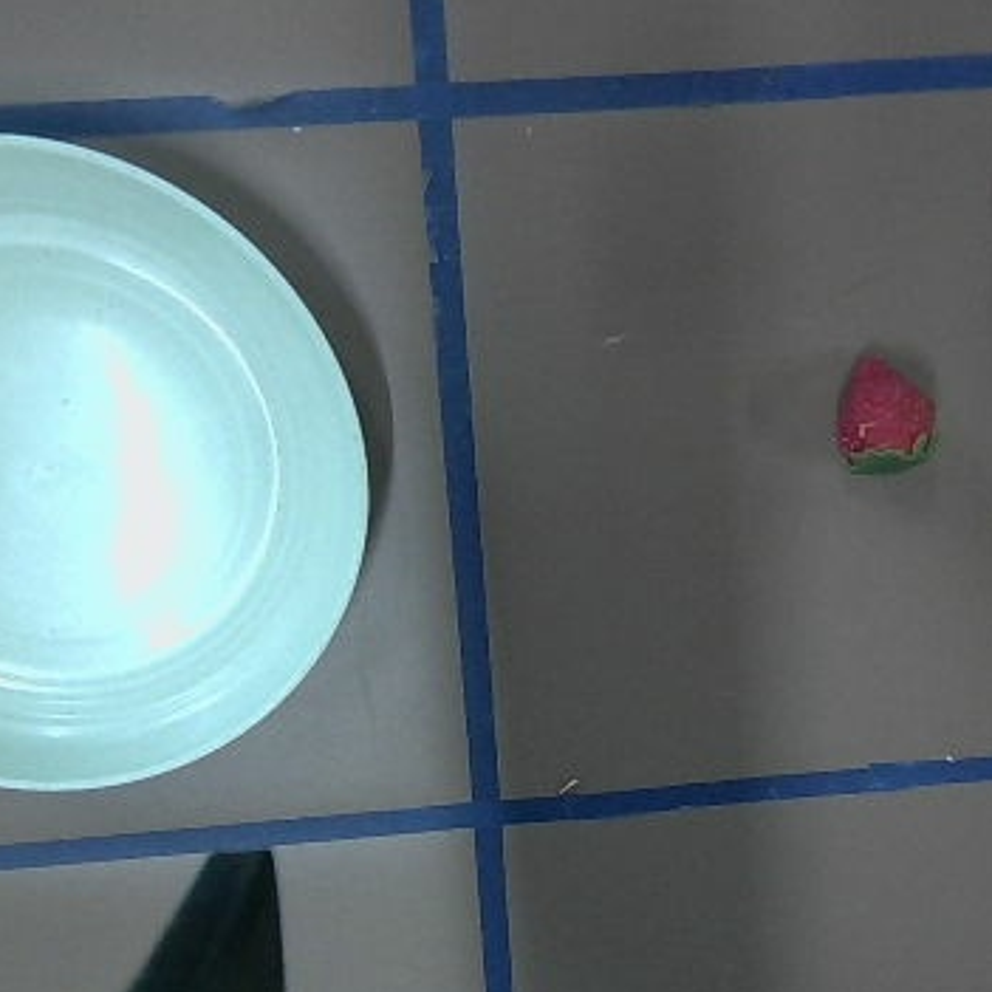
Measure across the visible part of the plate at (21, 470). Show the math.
Physical size ≈ 19.9 cm
Edge pixels: (19, 139), (19, 787)
Apparent size = 787 − 139 = 648 px
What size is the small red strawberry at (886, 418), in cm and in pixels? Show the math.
Physical size ≈ 3.5 cm
Edge pixels: (886, 363), (886, 473)
Apparent size = 473 − 363 = 110 px
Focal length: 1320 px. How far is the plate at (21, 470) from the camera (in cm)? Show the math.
Distance = focal length × physical size / apparent size = 1320 × 19.9 / 648 = 40.5 cm
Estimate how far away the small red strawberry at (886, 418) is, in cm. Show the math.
Distance = focal length × physical size / apparent size = 1320 × 3.5 / 110 = 42.0 cm
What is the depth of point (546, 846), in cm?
47.3
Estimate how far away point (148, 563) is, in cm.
42.1
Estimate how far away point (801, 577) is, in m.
0.450
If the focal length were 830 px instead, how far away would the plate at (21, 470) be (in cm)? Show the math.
Distance = focal length × physical size / apparent size = 830 × 19.9 / 648 = 25.5 cm
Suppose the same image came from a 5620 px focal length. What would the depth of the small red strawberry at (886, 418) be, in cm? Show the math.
Distance = focal length × physical size / apparent size = 5620 × 3.5 / 110 = 178.8 cm
